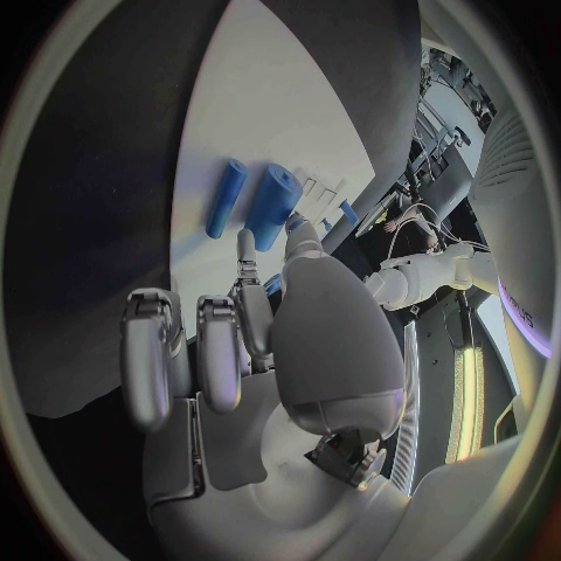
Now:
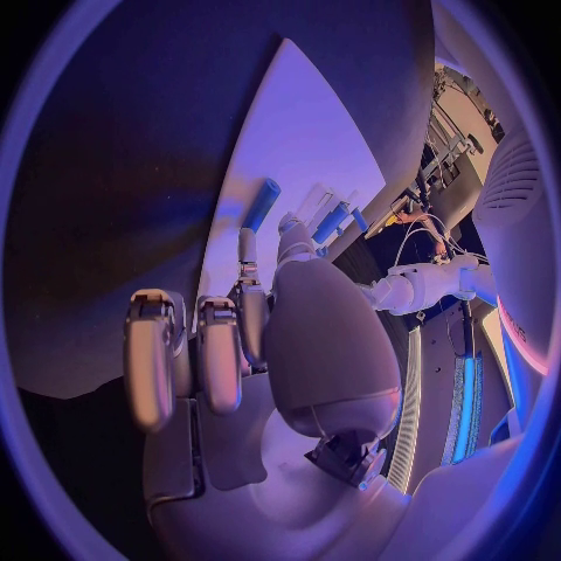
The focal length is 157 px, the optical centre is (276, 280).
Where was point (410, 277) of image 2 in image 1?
[404, 270]
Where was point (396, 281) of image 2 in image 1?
[389, 274]
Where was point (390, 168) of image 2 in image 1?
[379, 157]
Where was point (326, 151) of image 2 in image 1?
[305, 127]
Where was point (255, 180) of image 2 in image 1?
[218, 162]
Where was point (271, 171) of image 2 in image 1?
[237, 150]
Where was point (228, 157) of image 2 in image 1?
[180, 134]
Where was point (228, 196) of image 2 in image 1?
[186, 184]
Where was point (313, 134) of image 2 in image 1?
[287, 105]
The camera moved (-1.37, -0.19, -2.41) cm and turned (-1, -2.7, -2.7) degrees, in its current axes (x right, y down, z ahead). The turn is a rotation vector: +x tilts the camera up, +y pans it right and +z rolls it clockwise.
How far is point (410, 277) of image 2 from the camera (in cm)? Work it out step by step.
In image 1: (404, 270)
Lens distortion: too large to triangulate
Estimated depth ≈ 33.6 cm
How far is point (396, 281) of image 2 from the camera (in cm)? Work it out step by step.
In image 1: (389, 274)
Lens distortion: too large to triangulate
Estimated depth ≈ 33.9 cm
